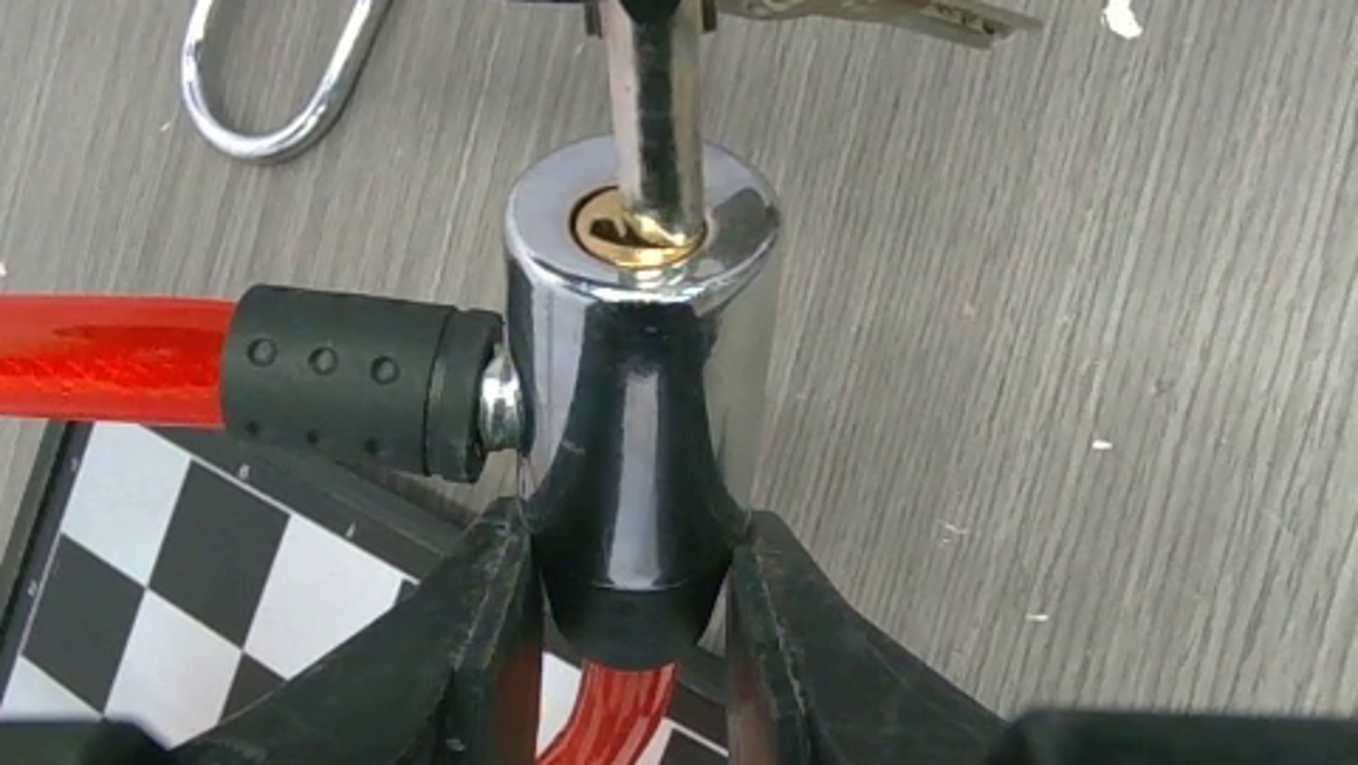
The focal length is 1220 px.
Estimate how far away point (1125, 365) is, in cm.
22.9
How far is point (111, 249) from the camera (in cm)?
35.0
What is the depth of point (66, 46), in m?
0.37
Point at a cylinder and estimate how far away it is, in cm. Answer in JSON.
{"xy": [636, 337], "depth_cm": 10.0}
